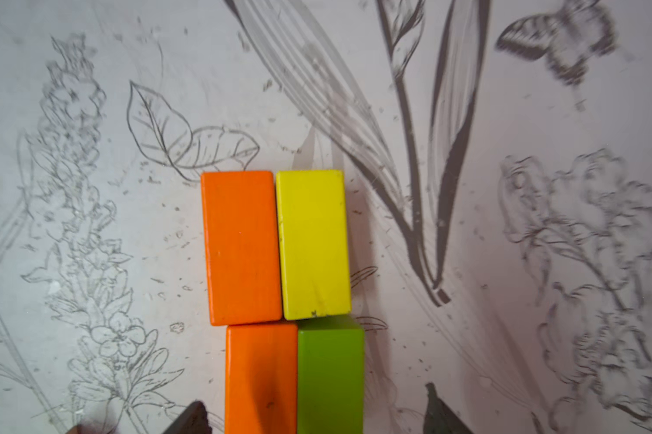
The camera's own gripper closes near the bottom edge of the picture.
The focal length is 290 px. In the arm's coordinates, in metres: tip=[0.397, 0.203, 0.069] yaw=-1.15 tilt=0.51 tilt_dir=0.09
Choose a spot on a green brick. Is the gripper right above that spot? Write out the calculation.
Green brick: at (330, 338)
Where the gripper would land: (304, 377)
Error right in the picture ≈ 0.010 m
Error up in the picture ≈ 0.015 m
Picture right, in the arm's axes = (cos(yaw), sin(yaw)) = (cos(-1.15), sin(-1.15)) = (0.408, -0.913)
Picture up, in the arm's axes = (-sin(yaw), cos(yaw)) = (0.913, 0.408)
Move = error right × picture right + error up × picture up = 0.010 × (0.408, -0.913) + 0.015 × (0.913, 0.408) = (0.018, -0.003) m
Target = tip + move = (0.397, 0.203) + (0.018, -0.003) = (0.415, 0.200) m
Distance to move = √(0.018² + (-0.003)²) = 0.018 m
Lined up (within 0.02 m)? 0.018 < 0.02, so yes
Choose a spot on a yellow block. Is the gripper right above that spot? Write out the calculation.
Yellow block: at (310, 191)
Where the gripper would land: (304, 377)
Error right in the picture ≈ 0.001 m
Error up in the picture ≈ 0.074 m
Picture right, in the arm's axes = (cos(yaw), sin(yaw)) = (cos(-1.15), sin(-1.15)) = (0.408, -0.913)
Picture up, in the arm's axes = (-sin(yaw), cos(yaw)) = (0.913, 0.408)
Move = error right × picture right + error up × picture up = 0.001 × (0.408, -0.913) + 0.074 × (0.913, 0.408) = (0.068, 0.029) m
Target = tip + move = (0.397, 0.203) + (0.068, 0.029) = (0.465, 0.232) m
Distance to move = √(0.068² + 0.029²) = 0.074 m
Lined up (within 0.02 m)? 0.074 ≥ 0.02, so no
